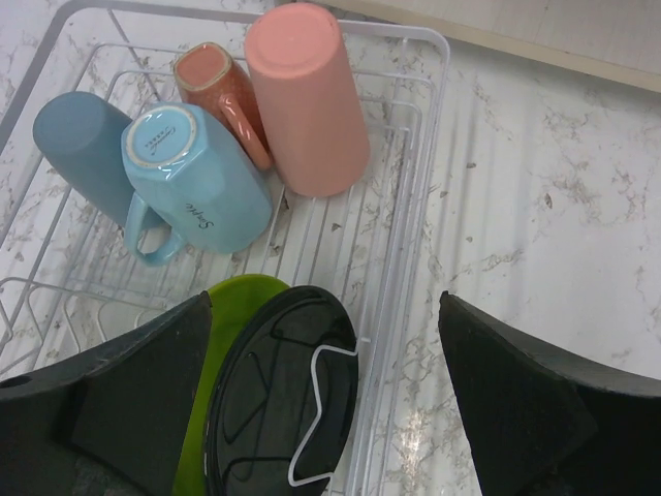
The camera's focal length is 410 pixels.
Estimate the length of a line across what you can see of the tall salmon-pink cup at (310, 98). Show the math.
Real size ≈ 6.7 cm
Edges: (261, 112), (356, 87)
Size in the image = √((356 − 261)² + (112 − 87)²) = 98 px
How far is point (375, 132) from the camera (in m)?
0.392
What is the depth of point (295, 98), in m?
0.253
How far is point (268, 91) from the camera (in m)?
0.255
